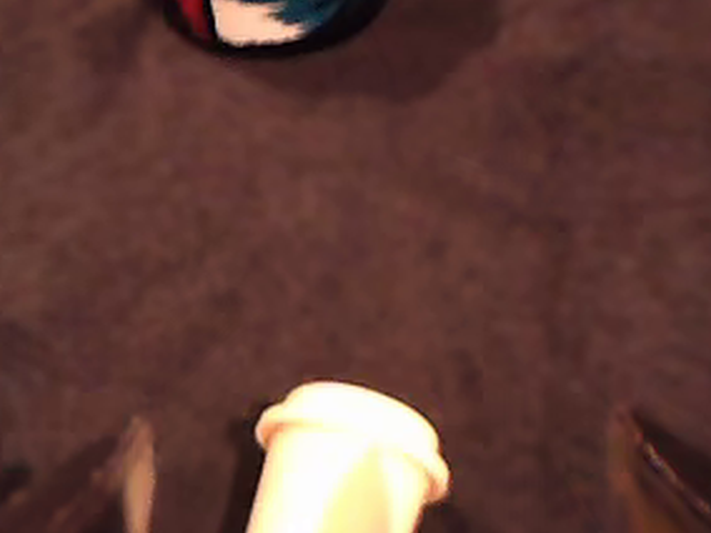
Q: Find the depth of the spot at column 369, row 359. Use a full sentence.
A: The range from the camera to the spot at column 369, row 359 is 9.7 inches.
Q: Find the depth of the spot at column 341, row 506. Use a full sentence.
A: The range from the camera to the spot at column 341, row 506 is 7.9 inches.
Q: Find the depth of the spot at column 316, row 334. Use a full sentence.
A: The range from the camera to the spot at column 316, row 334 is 9.9 inches.
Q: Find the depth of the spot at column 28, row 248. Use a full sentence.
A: The range from the camera to the spot at column 28, row 248 is 10.5 inches.
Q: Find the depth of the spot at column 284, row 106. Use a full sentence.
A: The range from the camera to the spot at column 284, row 106 is 11.8 inches.
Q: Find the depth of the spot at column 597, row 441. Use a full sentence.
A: The range from the camera to the spot at column 597, row 441 is 9.3 inches.
